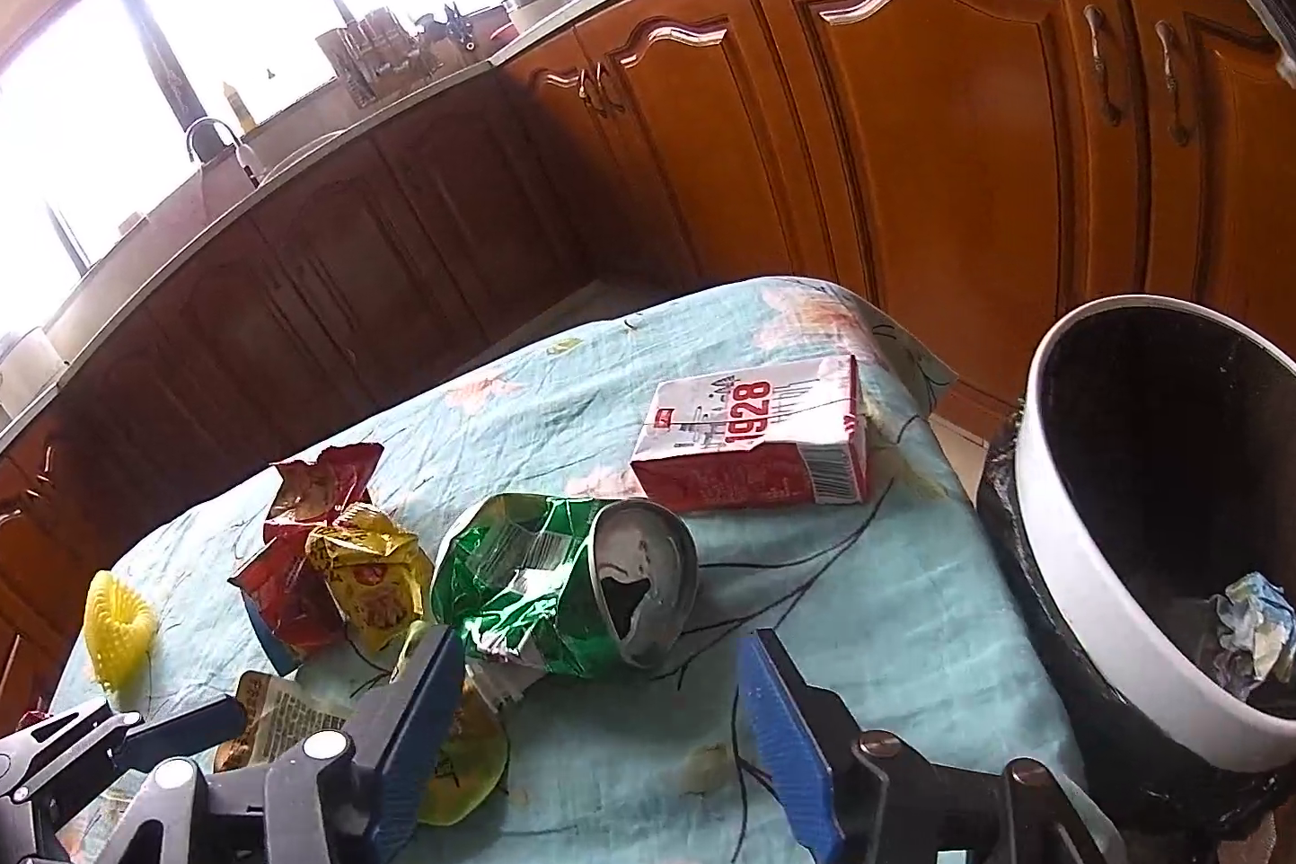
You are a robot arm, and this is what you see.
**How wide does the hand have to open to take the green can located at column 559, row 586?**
The width of the green can located at column 559, row 586 is 8.6 centimetres.

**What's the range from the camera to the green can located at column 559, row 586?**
The green can located at column 559, row 586 sits 16.2 centimetres from the camera.

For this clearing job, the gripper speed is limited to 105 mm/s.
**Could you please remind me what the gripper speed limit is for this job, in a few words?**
105 mm/s

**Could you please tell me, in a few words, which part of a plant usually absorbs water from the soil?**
The roots

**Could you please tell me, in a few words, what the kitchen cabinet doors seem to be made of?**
Varnished wood

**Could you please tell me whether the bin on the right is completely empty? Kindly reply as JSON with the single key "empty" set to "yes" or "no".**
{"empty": "no"}

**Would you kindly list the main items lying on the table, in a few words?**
Crushed green can, red-and-white box, crumpled wrappers, yellow netting

